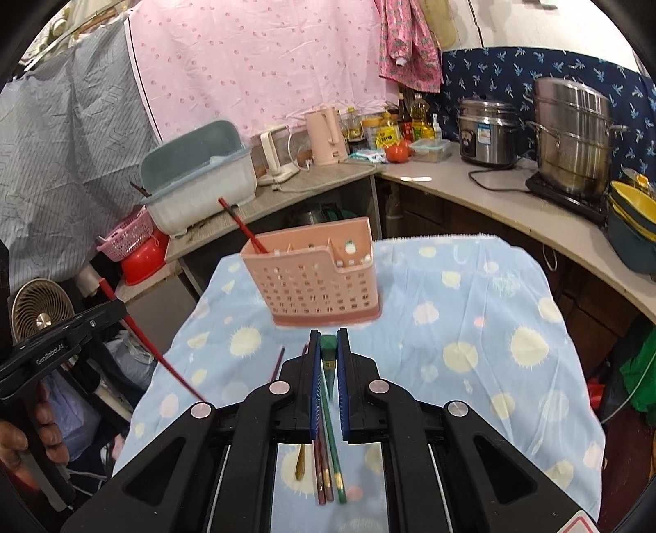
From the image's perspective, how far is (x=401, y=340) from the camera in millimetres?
348

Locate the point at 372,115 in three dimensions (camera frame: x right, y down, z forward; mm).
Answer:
(221, -830, 1114)

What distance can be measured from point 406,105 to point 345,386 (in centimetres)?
128.9

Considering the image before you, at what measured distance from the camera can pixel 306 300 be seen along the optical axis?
380 mm

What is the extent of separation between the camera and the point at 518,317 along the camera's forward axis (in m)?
0.300

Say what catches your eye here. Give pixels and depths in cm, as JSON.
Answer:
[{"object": "small gold spoon", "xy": [300, 463], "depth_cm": 23.9}, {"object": "green chopstick", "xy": [338, 480], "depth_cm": 21.2}]

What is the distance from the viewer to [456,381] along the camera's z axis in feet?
0.891

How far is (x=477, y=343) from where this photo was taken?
0.305 m

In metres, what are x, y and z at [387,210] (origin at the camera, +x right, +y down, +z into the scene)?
(0.252, -0.285, 1.070)

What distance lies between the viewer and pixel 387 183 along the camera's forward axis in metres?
1.004

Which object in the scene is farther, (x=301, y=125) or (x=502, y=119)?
(x=301, y=125)

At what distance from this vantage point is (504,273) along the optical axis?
0.366 meters

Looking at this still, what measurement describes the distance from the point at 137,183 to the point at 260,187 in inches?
21.01

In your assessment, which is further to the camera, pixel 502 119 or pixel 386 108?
pixel 386 108

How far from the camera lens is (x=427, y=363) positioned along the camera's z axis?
1.004ft

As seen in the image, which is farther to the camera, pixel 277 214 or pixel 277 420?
pixel 277 214

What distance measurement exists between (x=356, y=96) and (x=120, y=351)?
157.6 cm

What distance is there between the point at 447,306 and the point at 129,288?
3.290 ft
